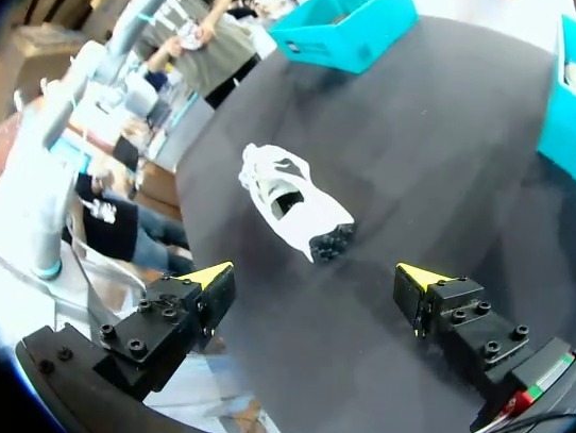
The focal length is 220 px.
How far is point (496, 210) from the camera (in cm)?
22.9
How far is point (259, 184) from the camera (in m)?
0.339
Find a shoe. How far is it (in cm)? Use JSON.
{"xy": [312, 222], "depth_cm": 26.8}
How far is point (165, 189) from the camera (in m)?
1.732
